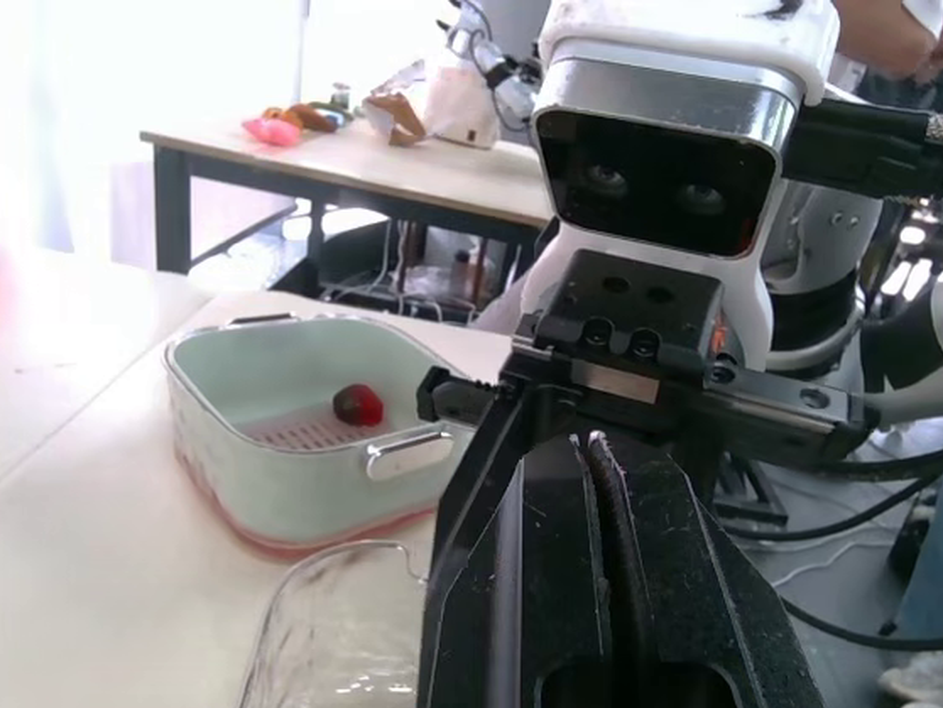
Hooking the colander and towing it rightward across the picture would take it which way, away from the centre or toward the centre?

toward the centre

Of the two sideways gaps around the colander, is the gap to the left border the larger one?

no

